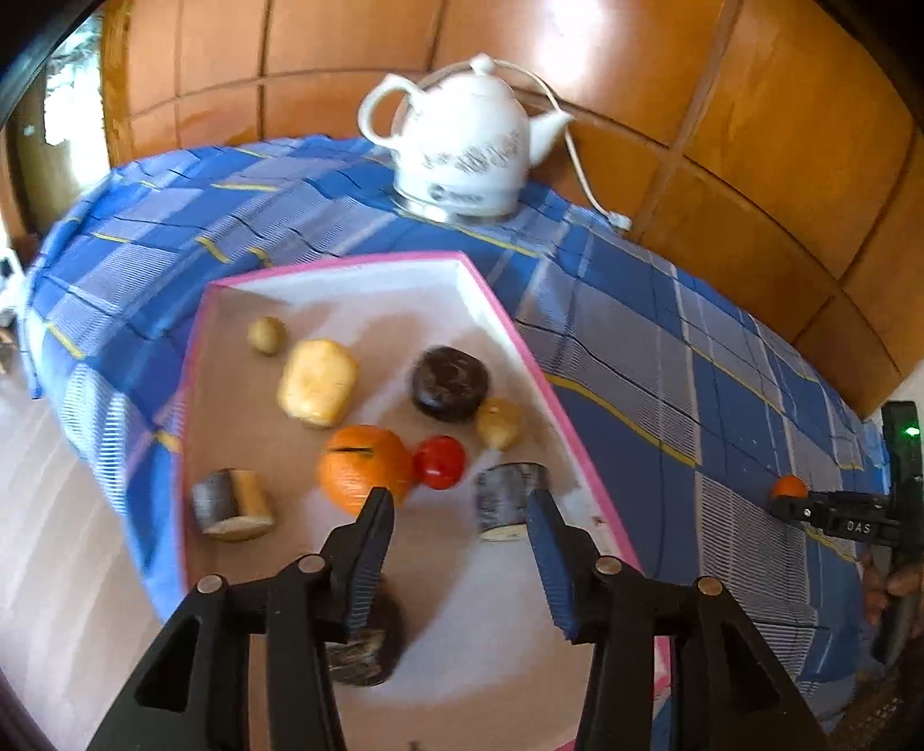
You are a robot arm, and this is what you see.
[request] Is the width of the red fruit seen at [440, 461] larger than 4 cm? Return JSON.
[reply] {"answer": false}
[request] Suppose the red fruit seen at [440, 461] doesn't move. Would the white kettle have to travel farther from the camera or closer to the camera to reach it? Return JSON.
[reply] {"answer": "closer"}
